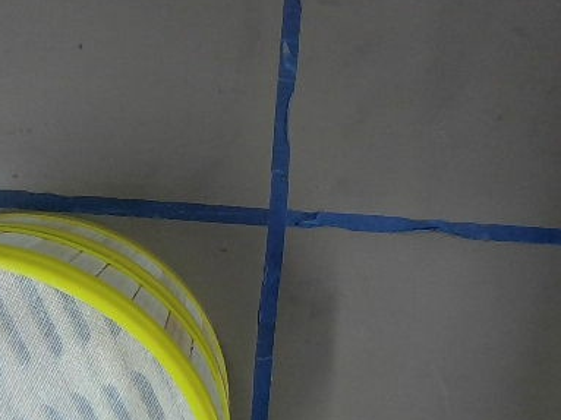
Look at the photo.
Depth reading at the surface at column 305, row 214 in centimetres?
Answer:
38.9 centimeters from the camera.
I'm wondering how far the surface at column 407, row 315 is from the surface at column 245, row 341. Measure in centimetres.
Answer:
Roughly 9.7 centimeters.
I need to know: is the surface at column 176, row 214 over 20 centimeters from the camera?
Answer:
yes
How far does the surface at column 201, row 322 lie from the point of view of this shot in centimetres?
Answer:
The camera is 35.1 centimeters from the surface at column 201, row 322.
